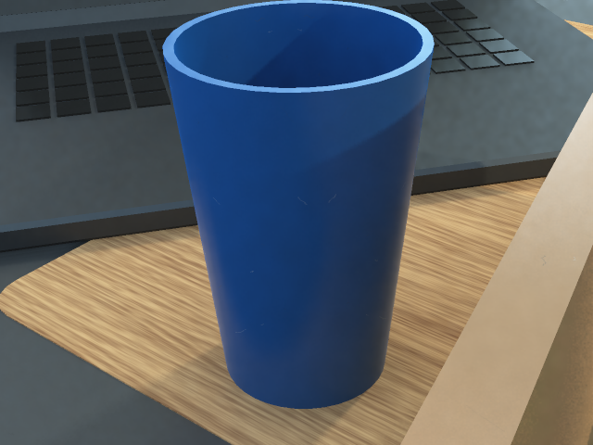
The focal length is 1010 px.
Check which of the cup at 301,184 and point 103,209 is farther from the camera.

Point 103,209

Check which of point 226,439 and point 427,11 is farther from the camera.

Point 427,11

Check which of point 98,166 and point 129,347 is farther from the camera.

Point 98,166

